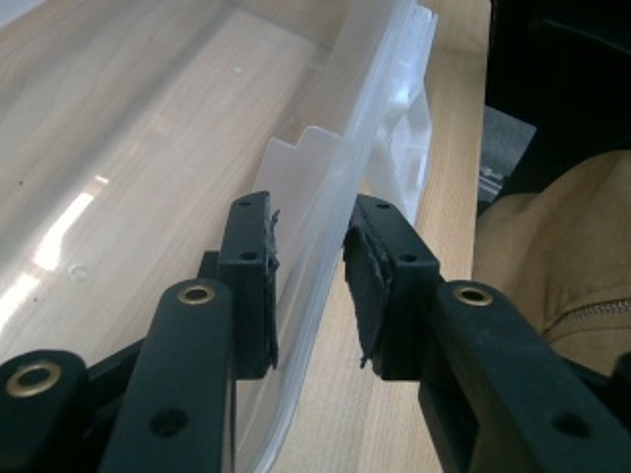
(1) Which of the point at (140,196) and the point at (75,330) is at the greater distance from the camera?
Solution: point at (140,196)
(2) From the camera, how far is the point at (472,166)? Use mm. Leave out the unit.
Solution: 289
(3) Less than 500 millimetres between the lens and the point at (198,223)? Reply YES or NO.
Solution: YES
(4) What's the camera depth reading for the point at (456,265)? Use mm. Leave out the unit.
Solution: 236
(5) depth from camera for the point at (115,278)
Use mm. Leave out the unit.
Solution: 170
